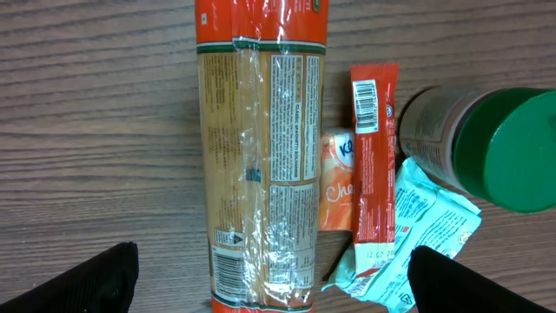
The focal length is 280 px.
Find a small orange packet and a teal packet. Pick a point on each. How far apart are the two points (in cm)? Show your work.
Small orange packet: at (334, 188), depth ≈ 19.9 cm
Teal packet: at (426, 235), depth ≈ 21.7 cm
Offset in the image plane ≈ 8.5 cm
Depth offset = 21.7 − 19.9 = 1.8 cm
Straight-line distance = √(offset in the image plane² + depth offset²) = √(8.5² + 1.8²) = 8.7 cm
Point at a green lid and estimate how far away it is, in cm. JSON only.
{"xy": [495, 149], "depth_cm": 14.1}
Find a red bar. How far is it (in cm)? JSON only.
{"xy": [372, 165], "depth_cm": 18.8}
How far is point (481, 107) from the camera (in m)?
0.151
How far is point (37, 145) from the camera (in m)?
0.191
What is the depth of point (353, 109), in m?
0.178
